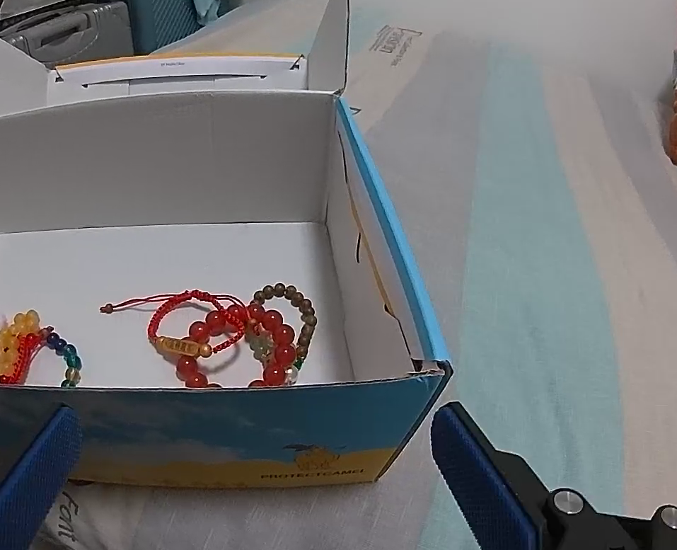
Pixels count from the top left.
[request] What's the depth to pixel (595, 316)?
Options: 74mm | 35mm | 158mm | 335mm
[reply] 335mm
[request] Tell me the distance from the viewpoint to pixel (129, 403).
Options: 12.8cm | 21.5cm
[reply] 12.8cm
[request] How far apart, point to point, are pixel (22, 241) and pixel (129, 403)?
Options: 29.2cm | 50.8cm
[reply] 29.2cm
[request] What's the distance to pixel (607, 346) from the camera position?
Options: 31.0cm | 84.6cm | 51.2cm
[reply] 31.0cm
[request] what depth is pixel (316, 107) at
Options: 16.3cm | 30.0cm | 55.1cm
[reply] 30.0cm
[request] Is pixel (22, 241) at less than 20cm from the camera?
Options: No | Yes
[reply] No
